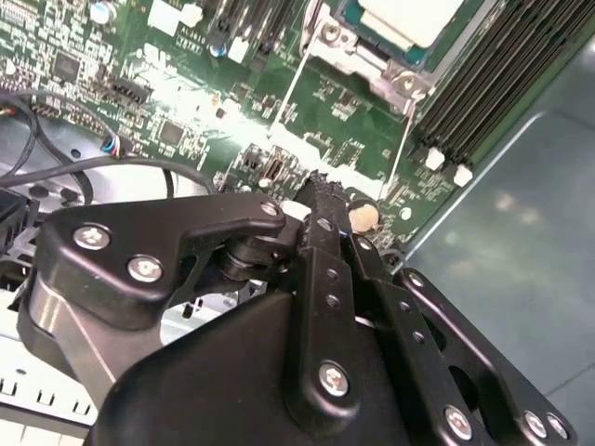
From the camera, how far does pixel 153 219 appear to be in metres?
0.08

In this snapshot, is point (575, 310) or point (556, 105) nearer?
point (556, 105)

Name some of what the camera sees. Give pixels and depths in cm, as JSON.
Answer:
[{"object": "thin locking lever", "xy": [286, 98], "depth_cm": 19.3}, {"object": "cpu", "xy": [409, 17], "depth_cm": 16.7}]

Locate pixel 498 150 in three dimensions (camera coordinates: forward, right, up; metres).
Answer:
(0.205, 0.114, 0.039)

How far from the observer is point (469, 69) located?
0.18 m

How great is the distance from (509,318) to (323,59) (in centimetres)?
23.6

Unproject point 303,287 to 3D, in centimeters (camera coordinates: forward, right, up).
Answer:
(8.4, 0.2, -1.5)

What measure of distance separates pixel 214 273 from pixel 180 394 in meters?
0.06

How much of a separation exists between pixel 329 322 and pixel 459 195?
17.5cm

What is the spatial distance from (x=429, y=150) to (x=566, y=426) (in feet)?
0.47

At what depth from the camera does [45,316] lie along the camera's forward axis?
0.228ft

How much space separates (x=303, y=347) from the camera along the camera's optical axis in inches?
2.59

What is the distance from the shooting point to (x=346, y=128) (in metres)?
0.20

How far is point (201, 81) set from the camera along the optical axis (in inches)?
7.42

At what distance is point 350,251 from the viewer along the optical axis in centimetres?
12.7

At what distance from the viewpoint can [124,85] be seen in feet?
0.62

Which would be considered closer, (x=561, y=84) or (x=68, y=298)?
(x=68, y=298)

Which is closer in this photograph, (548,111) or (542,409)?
(542,409)
